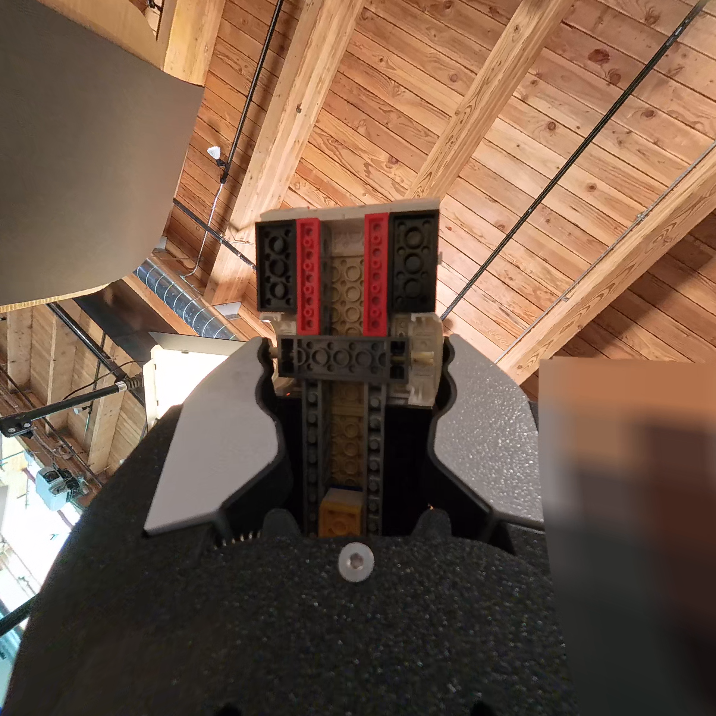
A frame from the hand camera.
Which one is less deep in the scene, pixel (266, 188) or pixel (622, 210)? Pixel (622, 210)
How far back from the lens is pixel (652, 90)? 1.68 m
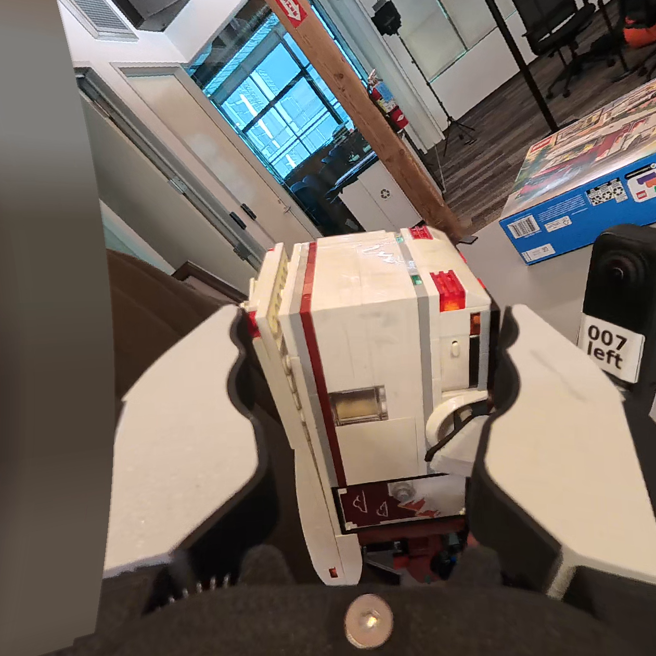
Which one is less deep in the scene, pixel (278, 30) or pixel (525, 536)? Pixel (525, 536)
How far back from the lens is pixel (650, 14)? 2.47 m
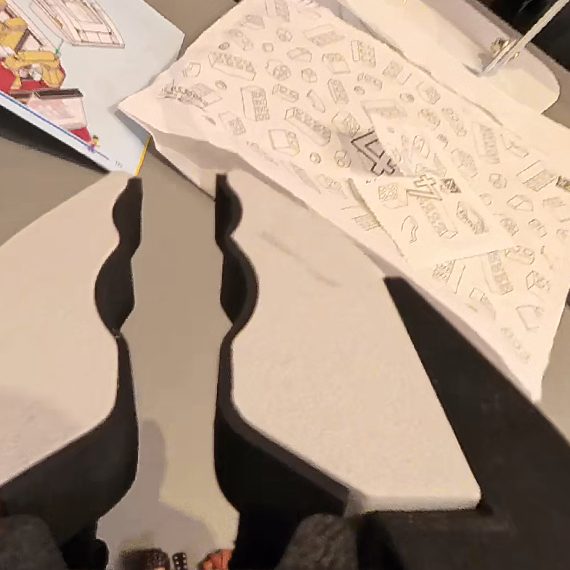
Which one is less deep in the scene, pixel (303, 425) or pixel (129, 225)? Pixel (303, 425)
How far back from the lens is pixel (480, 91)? 0.42 m
